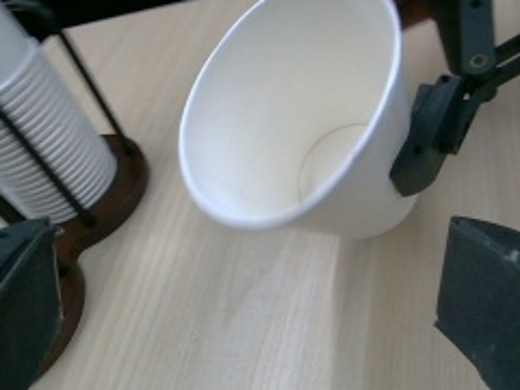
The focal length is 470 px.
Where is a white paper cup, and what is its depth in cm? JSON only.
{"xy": [297, 120], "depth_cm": 20.4}
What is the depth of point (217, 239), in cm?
27.6
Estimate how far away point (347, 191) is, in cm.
15.2
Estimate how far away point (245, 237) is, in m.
0.270
